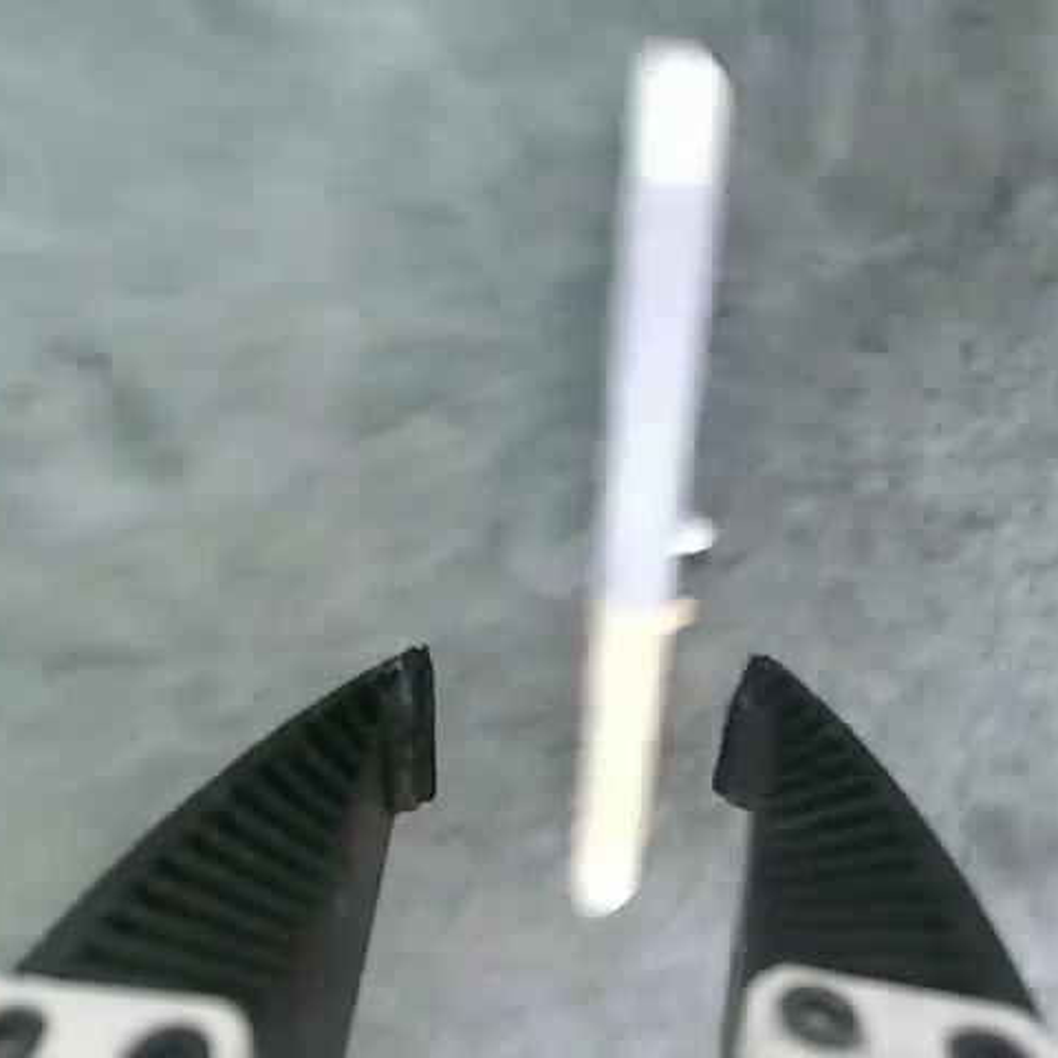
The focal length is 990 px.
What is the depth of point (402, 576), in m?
0.159
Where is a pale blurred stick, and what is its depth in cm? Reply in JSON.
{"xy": [655, 395], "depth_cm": 13.5}
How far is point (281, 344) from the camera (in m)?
0.144
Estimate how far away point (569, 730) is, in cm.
17.0
